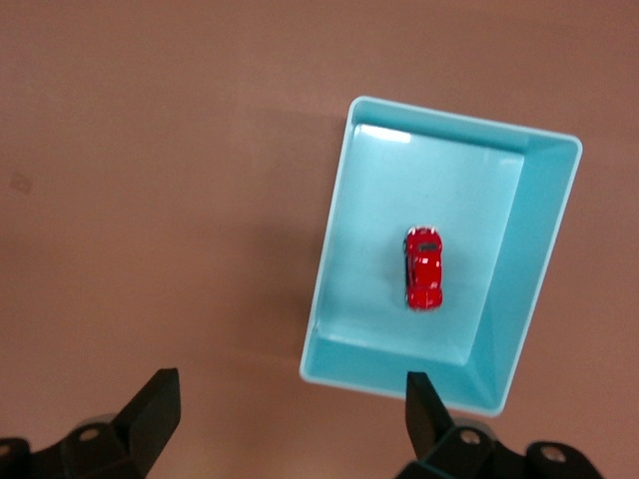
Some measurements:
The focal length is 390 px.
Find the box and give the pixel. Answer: x=539, y=240
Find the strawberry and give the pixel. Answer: I can't answer that: there isn't a strawberry in the photo.
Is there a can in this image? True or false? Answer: False
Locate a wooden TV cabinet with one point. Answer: The camera can't see the wooden TV cabinet from here.
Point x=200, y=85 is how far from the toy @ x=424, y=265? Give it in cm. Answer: 35.9cm
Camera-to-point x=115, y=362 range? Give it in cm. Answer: 56.3cm
